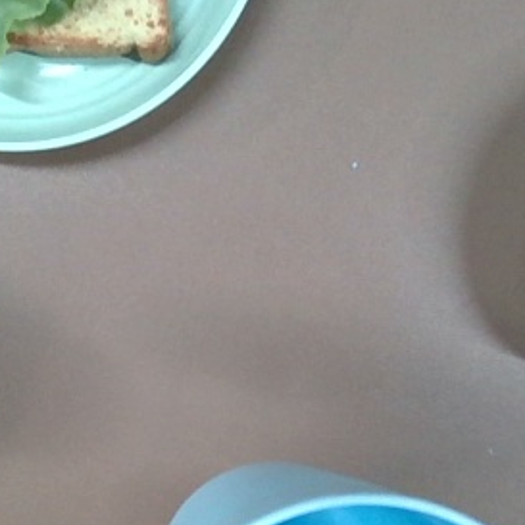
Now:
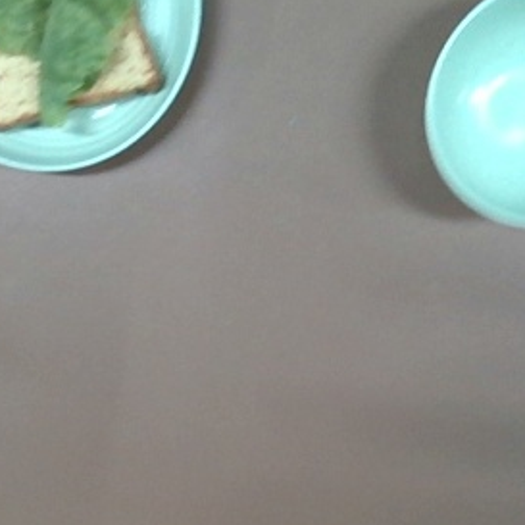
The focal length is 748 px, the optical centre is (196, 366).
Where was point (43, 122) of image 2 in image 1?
out of view
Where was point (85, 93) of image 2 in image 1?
[42, 30]
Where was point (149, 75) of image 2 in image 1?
[155, 31]
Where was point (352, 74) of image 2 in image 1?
[459, 119]
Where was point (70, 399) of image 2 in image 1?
out of view
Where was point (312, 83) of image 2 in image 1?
[397, 117]
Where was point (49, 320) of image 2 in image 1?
out of view
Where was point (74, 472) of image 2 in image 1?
out of view
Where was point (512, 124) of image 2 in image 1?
out of view
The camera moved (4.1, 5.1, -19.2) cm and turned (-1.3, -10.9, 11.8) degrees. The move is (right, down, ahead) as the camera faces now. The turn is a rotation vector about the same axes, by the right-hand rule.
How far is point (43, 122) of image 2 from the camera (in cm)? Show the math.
Match in image 1: out of view, so can't triangulate
Depth ~ 47.3 cm
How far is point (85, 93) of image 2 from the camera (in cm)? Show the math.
Match in image 1: (42, 30)
Lens distortion: small
With the camera's turn undone = (42, 30) rotated by (1.3, 10.9, -11.8) degrees = (119, 43)
Shift in y = 43 - 93 = -50 px
Pixels from centre = 43 - 366 = -323 px
Depth = (focal length * move down - pixels from centre * move ahead) / shift = (748 * 5.1 - (-323) * (-19.2)) / (-50) = (3814.8 - 6201.6) / (-50) = -2386.8 / (-50) = 47.7 cm
